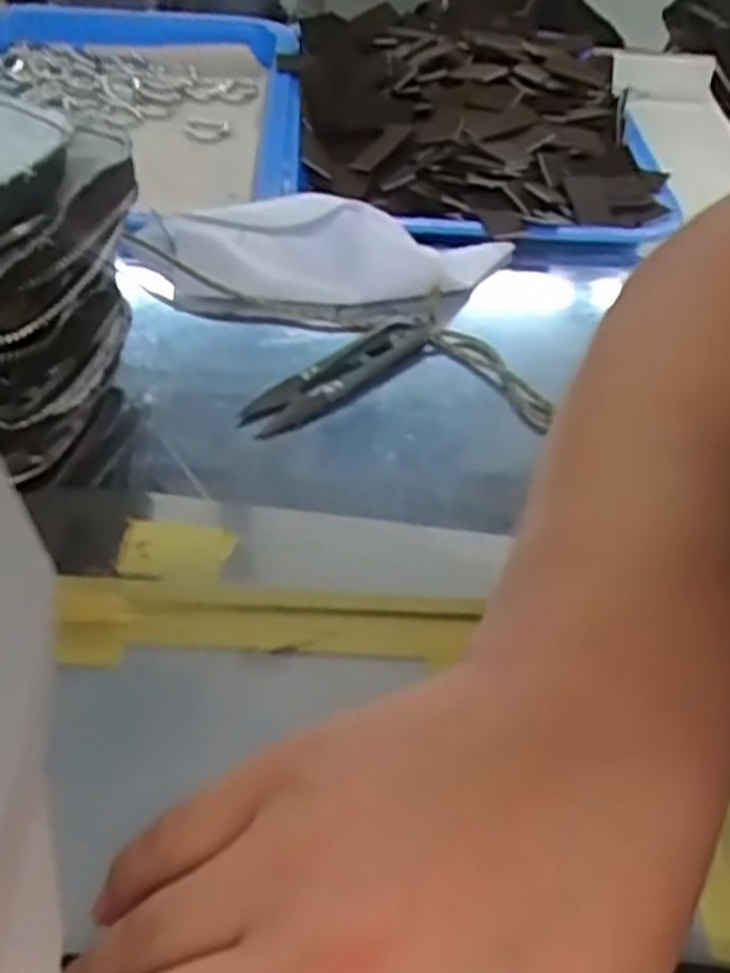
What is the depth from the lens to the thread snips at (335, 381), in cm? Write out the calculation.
Edges: (242, 426), (424, 323)
Physical size across the view ≈ 9.2 cm
Size in pixels = √((424 − 242)² + (426 − 323)²) = 209 px
Focal length ≈ 910 px
Depth = focal length × physical size ÷ size in pixels = 910 × 9.2 ÷ 209 = 40.1 cm
